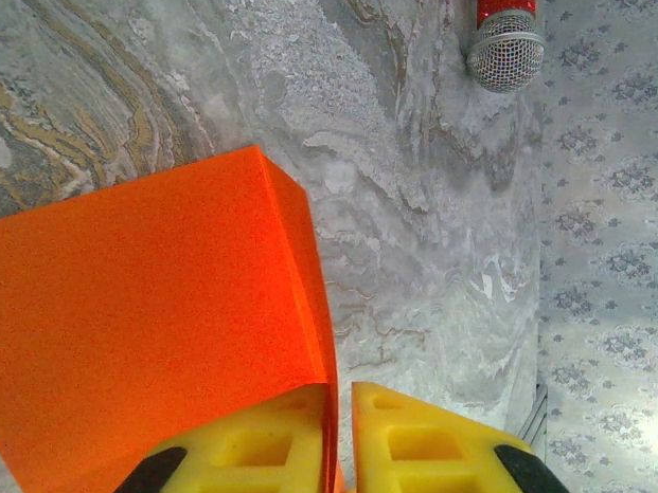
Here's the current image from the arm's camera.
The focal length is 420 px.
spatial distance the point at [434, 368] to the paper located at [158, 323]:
22 centimeters
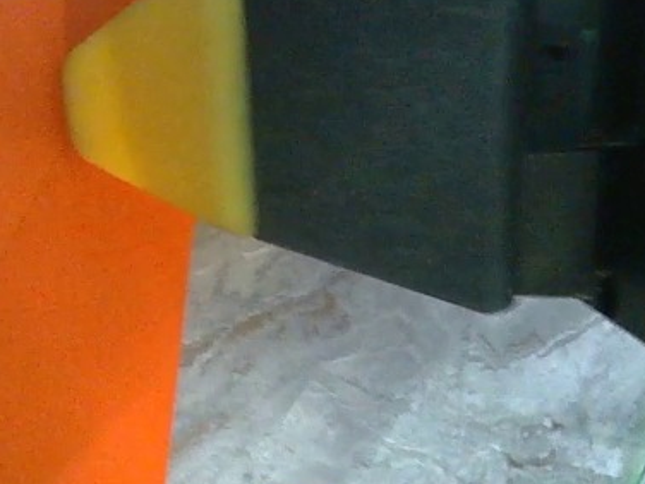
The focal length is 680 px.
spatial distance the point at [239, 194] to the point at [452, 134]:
3 centimeters
